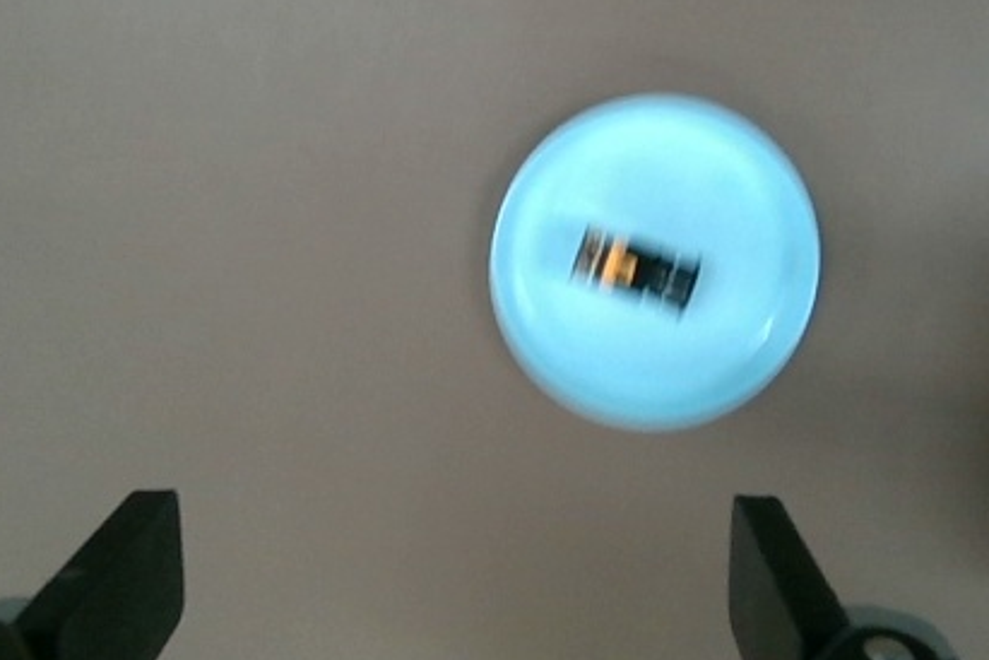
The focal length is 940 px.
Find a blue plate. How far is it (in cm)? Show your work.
Location: (665, 172)
Endpoints: (655, 95), (655, 429)
Apparent size = 429 - 95 = 334 px
True size: about 19.4 cm
Depth = focal length * true size / apparent size = 940 * 19.4 / 334 = 54.6 cm
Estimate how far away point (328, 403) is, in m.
0.569
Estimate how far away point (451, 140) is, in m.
0.550
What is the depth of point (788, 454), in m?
0.558
